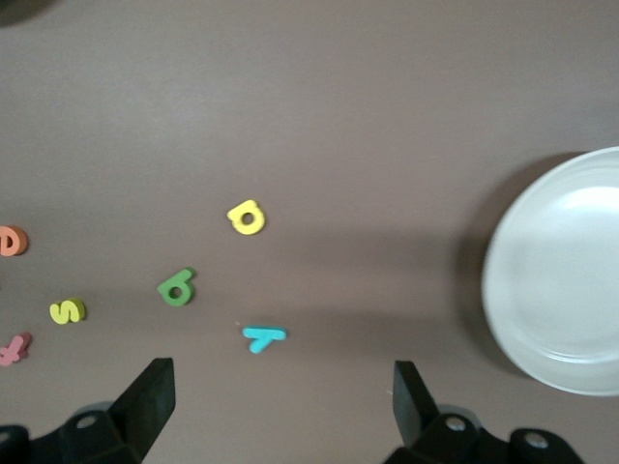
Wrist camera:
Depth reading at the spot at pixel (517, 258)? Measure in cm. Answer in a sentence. The spot at pixel (517, 258) lies at roughly 29.9 cm from the camera.
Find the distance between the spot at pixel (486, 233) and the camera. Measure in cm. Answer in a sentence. By my estimate, the spot at pixel (486, 233) is 30.4 cm from the camera.
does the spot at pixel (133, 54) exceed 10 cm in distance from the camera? yes
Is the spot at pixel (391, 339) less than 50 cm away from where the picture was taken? yes
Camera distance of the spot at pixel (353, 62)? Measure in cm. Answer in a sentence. From the lens, the spot at pixel (353, 62) is about 28.5 cm away.
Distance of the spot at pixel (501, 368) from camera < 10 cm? no
